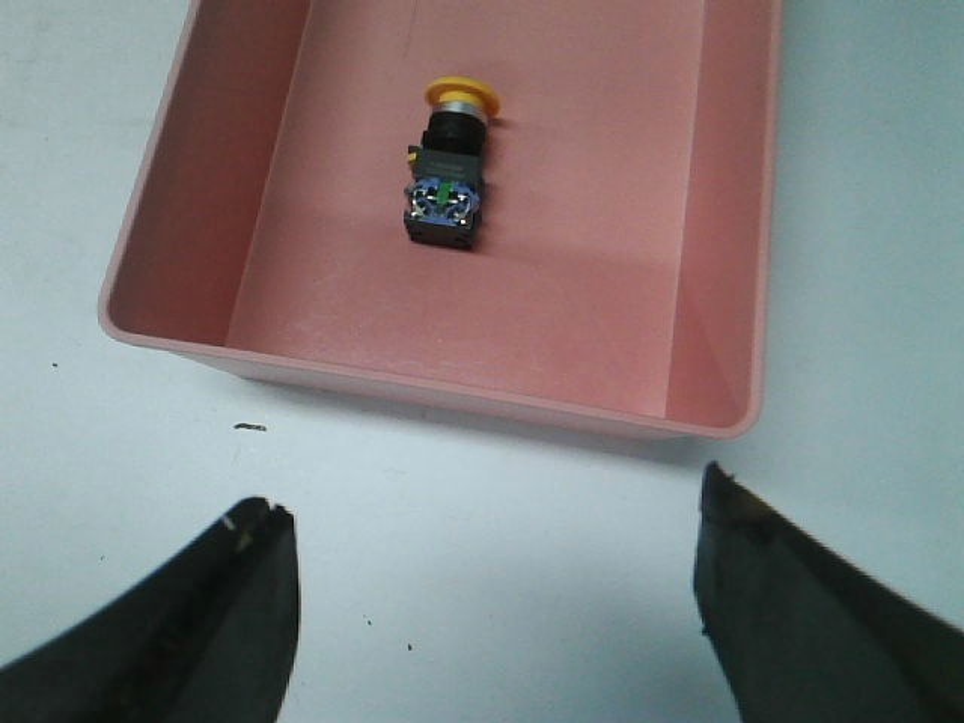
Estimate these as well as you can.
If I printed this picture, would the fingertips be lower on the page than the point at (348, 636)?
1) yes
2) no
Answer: 2
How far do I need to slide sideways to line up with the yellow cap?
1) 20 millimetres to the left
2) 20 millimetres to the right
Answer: 1
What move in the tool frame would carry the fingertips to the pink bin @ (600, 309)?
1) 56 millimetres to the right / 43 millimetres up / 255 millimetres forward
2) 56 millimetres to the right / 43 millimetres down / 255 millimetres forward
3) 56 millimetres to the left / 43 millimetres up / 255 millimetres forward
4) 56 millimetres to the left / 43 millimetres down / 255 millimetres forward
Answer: 2
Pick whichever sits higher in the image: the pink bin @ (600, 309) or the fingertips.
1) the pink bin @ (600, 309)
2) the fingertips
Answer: 1
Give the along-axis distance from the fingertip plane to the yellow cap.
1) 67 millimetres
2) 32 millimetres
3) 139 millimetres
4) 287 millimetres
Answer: 4
